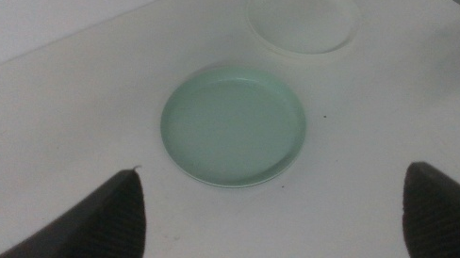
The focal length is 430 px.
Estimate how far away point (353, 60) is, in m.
0.648
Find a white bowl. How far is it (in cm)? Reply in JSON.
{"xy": [302, 15], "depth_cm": 70.5}
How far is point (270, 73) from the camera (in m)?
0.596
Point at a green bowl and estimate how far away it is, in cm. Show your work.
Location: (232, 126)
Opposite edges: (160, 126), (304, 126)
Apparent size = 304 - 160 = 144 px
True size ≈ 18.4 cm
Depth = focal length * true size / apparent size = 430 * 18.4 / 144 = 54.9 cm
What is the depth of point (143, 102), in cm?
57.9
